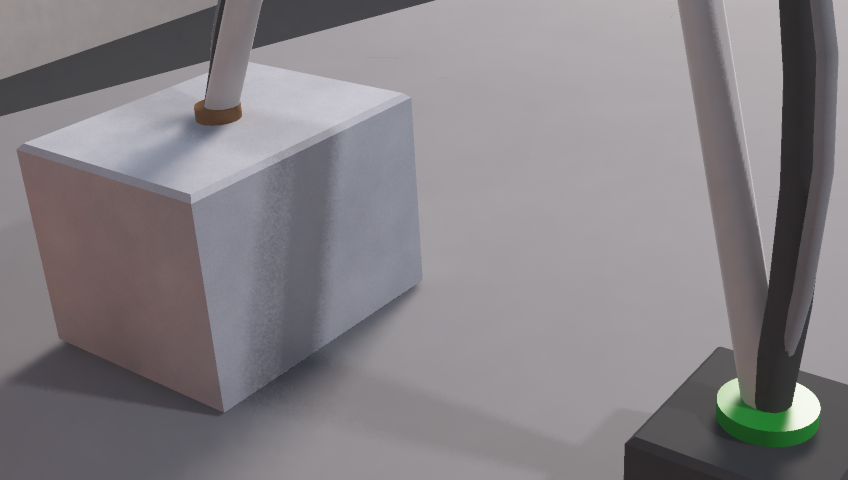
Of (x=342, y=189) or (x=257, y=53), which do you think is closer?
(x=342, y=189)

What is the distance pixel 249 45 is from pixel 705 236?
210 mm

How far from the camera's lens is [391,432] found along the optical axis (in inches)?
14.85

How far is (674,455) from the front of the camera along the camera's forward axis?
1.019 ft

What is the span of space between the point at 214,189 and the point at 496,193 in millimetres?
204

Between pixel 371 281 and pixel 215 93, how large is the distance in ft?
0.30

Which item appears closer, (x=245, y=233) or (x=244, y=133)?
(x=245, y=233)

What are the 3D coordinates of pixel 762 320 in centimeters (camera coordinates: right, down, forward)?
(9.2, 2.2, 31.6)

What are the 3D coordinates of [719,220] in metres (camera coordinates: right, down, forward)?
(0.081, -0.005, 0.318)

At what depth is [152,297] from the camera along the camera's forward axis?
389mm

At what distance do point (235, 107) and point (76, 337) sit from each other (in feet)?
0.34

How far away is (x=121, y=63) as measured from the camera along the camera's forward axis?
3.82 m

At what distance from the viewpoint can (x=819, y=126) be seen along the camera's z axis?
0.941 ft

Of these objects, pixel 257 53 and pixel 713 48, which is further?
pixel 257 53

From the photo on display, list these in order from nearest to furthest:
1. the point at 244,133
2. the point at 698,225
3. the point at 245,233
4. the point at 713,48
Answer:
the point at 713,48 → the point at 245,233 → the point at 244,133 → the point at 698,225

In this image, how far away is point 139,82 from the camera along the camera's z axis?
0.72m

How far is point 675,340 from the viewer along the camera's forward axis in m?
0.42

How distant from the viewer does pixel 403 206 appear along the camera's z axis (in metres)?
0.44

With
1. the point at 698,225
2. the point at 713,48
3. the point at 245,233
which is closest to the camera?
the point at 713,48

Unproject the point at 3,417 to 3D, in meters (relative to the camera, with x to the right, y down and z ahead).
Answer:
(-0.143, 0.061, 0.397)

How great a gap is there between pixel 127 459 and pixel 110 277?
0.07 metres

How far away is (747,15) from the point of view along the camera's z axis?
2.553ft

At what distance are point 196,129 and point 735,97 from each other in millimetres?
188
